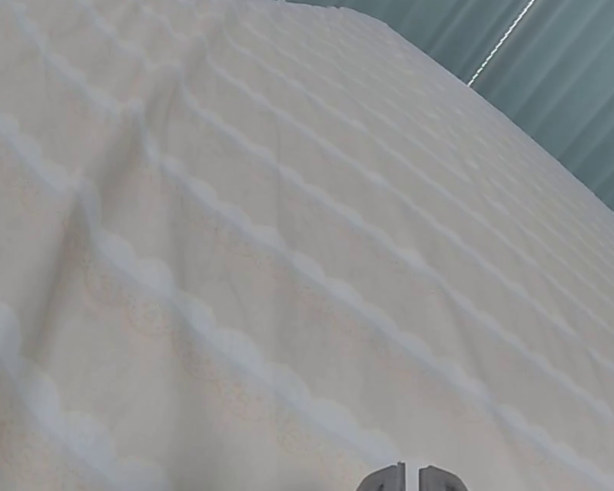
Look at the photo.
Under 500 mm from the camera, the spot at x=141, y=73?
Yes.

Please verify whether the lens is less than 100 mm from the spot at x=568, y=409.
No.

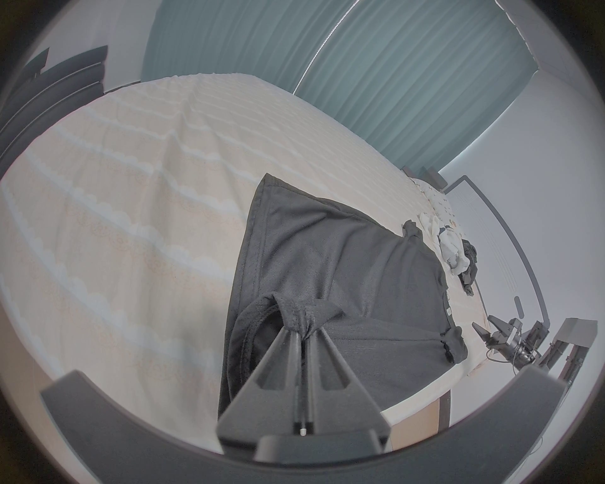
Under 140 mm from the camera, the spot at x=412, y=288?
No.

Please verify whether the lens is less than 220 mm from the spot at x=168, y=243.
Yes.

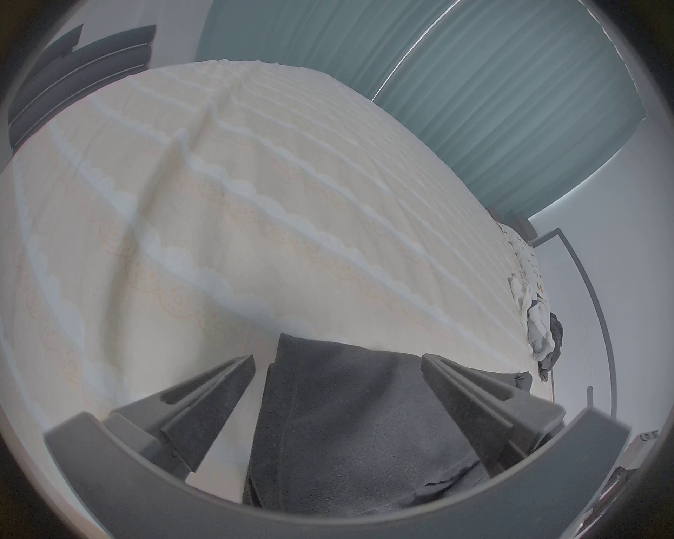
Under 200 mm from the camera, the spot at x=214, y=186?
Yes.

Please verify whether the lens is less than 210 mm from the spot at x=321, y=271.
Yes.

